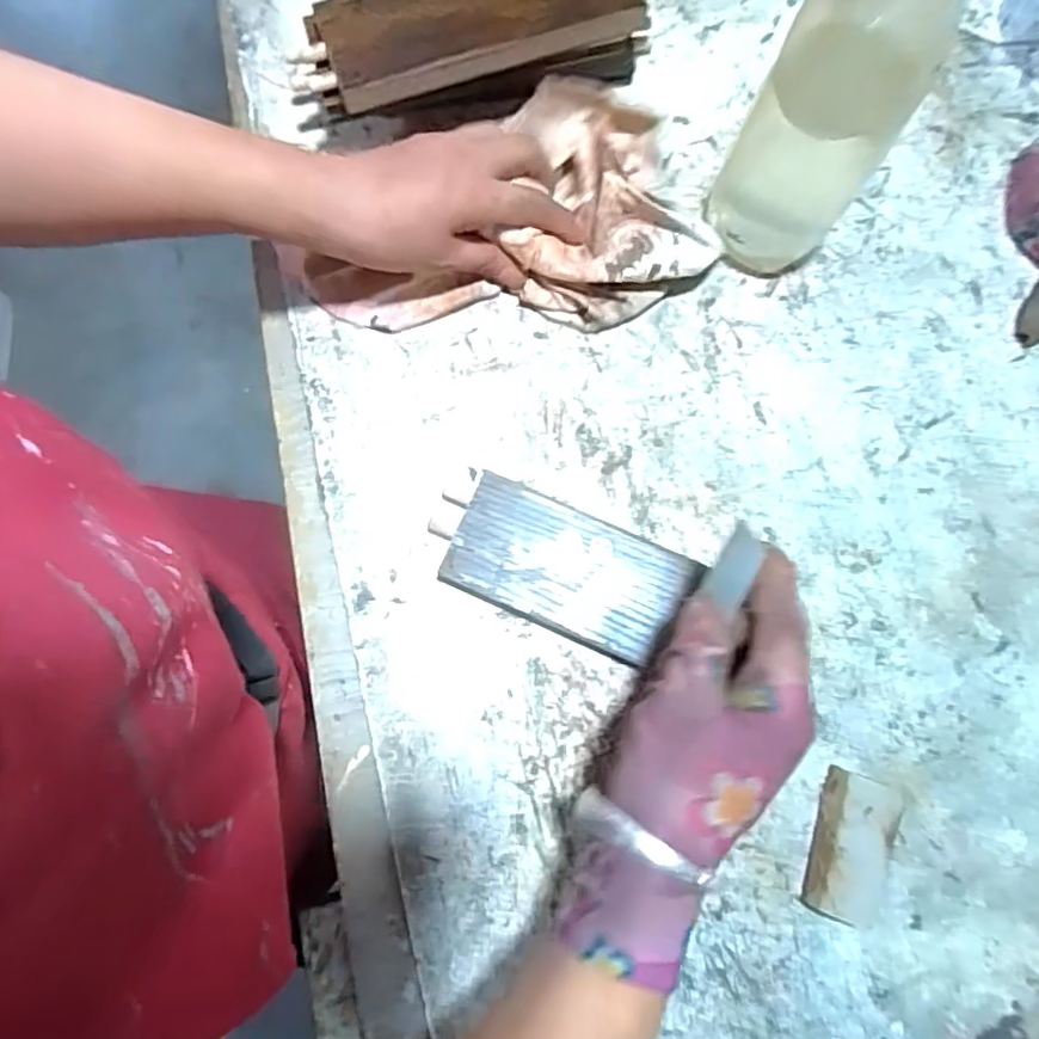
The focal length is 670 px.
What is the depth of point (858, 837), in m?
0.334
